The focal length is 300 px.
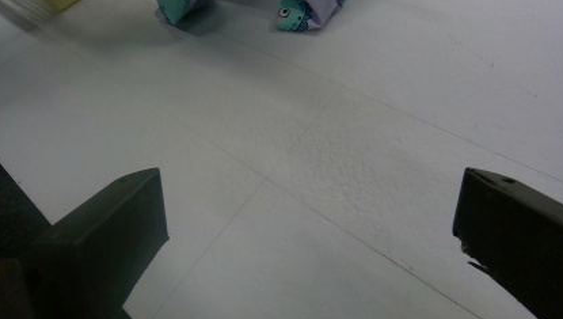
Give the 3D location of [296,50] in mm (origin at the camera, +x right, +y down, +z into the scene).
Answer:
(12, -91, 246)

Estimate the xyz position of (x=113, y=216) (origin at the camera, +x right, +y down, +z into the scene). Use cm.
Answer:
(-3.6, 1.2, 6.4)

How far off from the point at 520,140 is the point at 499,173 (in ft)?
0.093

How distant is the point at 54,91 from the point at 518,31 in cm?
39.0

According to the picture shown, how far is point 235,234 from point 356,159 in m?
0.089

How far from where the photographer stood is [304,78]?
0.755 feet

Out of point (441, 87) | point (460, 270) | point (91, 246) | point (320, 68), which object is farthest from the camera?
point (320, 68)

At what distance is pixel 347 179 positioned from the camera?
184 millimetres

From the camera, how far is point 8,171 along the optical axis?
0.226m

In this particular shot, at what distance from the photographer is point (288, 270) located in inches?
6.38

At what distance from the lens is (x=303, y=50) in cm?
24.5

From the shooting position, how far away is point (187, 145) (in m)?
0.214

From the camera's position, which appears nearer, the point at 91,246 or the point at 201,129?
the point at 91,246

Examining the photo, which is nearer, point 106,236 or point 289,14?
point 106,236

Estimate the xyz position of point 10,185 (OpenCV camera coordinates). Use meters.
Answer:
(-0.202, 0.019, 0.219)

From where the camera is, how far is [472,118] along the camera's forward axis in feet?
0.631

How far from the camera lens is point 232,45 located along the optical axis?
26.1cm

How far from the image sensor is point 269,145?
204 mm

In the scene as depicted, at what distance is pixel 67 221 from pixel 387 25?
0.855 ft

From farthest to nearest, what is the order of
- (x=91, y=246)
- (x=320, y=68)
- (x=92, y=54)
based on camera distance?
1. (x=92, y=54)
2. (x=320, y=68)
3. (x=91, y=246)

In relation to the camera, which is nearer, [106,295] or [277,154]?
[106,295]

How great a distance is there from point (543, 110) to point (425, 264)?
0.132 metres

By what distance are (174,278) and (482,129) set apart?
0.210 meters
